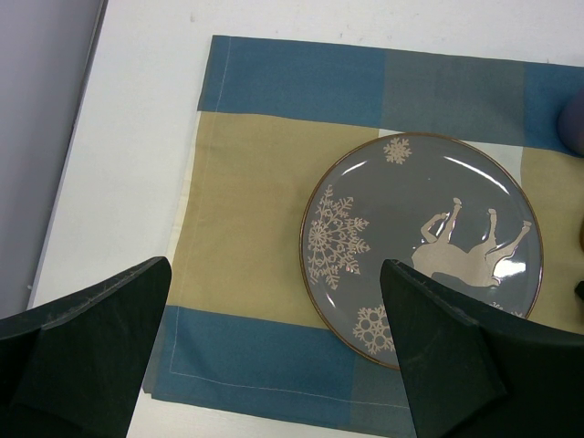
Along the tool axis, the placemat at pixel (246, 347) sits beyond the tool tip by 3.7 cm.
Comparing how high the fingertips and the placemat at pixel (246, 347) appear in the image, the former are higher.
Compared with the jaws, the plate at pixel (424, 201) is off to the right.
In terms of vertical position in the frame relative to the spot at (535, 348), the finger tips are further up.
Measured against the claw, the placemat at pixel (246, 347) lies left.
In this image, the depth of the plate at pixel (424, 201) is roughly 33.1 cm.
